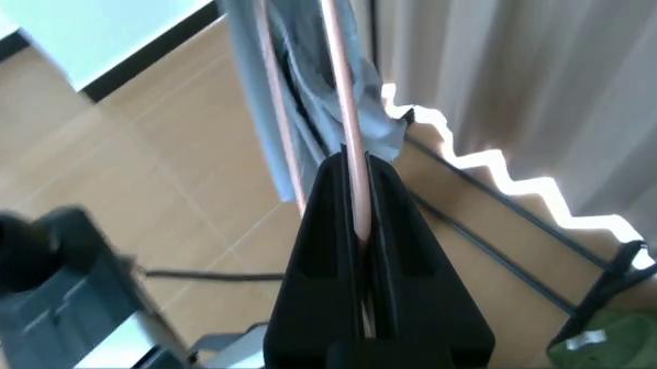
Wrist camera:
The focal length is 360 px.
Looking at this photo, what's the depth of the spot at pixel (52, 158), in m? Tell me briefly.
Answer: Relative to the camera, the spot at pixel (52, 158) sits at a depth of 1.462m.
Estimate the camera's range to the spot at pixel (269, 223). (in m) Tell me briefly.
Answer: The spot at pixel (269, 223) lies at roughly 1.143m from the camera.
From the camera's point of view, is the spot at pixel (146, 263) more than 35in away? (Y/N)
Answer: Y
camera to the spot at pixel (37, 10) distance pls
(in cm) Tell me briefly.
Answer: Measured from the camera, the spot at pixel (37, 10) is 126.3cm away.
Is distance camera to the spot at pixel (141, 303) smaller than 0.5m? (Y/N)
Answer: Y
